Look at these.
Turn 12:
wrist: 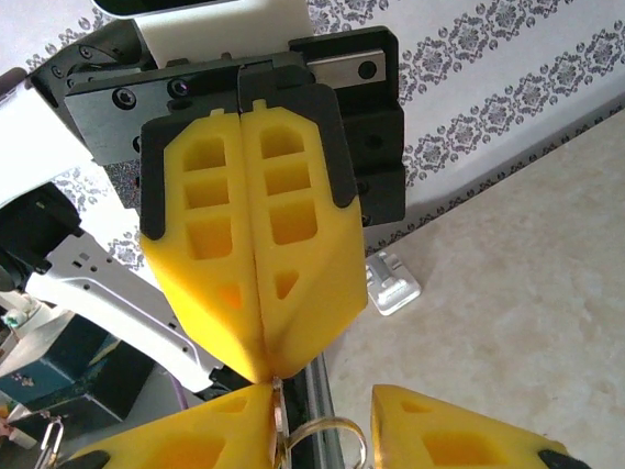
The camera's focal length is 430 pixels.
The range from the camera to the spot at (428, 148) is 28.1 inches.
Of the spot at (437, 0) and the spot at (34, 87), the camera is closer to the spot at (34, 87).
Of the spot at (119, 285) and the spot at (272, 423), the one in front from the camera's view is the spot at (272, 423).
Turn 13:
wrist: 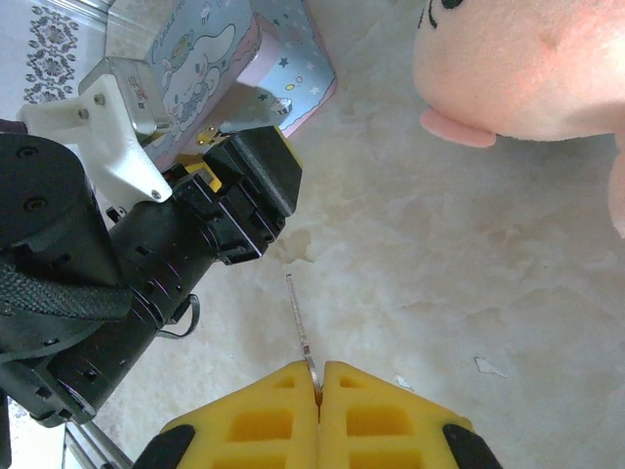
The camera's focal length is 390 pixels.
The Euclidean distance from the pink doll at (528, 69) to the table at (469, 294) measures 4.8 inches.
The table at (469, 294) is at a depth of 8.1 inches.
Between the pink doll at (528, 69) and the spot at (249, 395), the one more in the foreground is the spot at (249, 395).
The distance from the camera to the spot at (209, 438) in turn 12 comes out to 2.8 inches.
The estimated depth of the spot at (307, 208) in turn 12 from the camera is 3.9 inches.
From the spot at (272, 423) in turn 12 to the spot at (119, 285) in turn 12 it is 14.6 inches.
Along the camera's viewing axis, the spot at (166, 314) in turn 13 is 7.7 inches out.
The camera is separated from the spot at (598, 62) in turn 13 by 4.2 inches.
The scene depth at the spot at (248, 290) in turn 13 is 13.5 inches.
